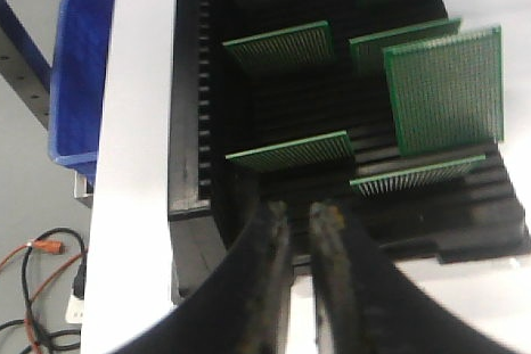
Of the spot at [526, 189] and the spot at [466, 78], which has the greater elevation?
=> the spot at [466, 78]
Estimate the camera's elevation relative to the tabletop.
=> about 320 mm
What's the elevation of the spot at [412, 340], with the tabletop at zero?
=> about 249 mm
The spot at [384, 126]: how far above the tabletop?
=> about 27 mm
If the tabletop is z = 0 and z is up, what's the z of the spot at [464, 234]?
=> about 28 mm
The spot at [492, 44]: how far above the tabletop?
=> about 96 mm
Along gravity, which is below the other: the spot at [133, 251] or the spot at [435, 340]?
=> the spot at [133, 251]
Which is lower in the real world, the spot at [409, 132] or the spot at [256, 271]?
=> the spot at [409, 132]
